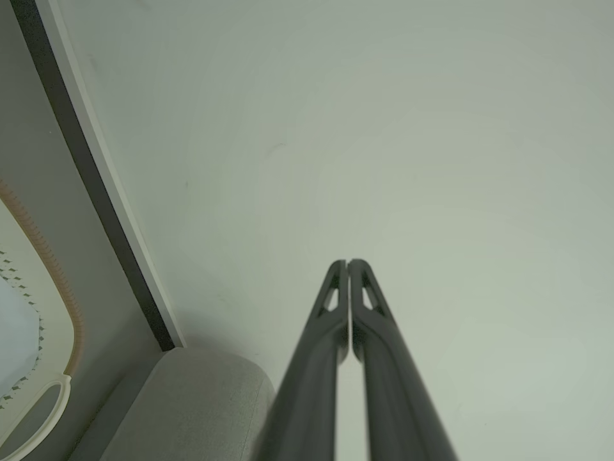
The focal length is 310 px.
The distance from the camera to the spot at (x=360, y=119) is 50 centimeters.
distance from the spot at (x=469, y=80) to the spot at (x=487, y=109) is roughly 6 centimeters
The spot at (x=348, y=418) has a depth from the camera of 90 centimeters.
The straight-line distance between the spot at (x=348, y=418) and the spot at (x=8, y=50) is 109 centimeters.
